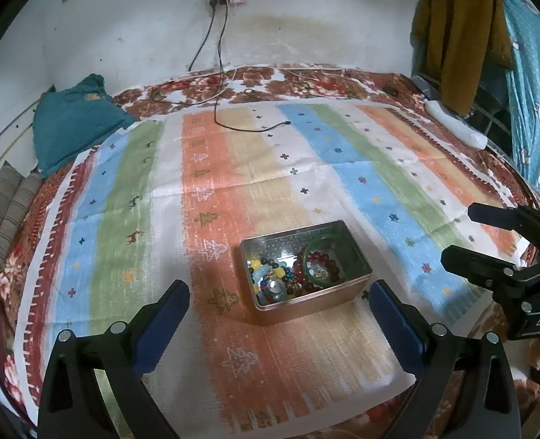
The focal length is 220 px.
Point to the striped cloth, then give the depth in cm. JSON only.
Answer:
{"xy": [239, 170], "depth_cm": 45.6}

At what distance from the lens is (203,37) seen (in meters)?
0.720

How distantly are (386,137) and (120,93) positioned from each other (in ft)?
3.716

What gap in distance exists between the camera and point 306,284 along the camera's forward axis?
0.939 feet

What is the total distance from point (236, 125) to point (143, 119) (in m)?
0.371

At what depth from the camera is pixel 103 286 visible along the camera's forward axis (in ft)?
0.866

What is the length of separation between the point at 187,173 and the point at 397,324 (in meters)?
0.456

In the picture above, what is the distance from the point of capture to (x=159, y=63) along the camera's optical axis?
74.6 cm

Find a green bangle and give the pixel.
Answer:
(327,259)

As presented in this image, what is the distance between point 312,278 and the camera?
29.3 centimetres

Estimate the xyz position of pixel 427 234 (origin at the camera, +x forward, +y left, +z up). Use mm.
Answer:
(353, -305, -29)

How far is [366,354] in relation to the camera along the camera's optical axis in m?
0.214

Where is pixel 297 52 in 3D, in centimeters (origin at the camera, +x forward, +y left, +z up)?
(87.4, -13.0, 83.2)

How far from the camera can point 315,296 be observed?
222 mm

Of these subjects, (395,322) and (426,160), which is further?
(426,160)

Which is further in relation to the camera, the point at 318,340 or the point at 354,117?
the point at 354,117

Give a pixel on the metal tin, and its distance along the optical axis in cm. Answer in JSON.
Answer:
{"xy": [306, 270], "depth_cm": 30.0}

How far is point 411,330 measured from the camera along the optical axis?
6.4 cm

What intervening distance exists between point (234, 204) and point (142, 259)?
0.603 ft

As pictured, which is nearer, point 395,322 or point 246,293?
point 395,322
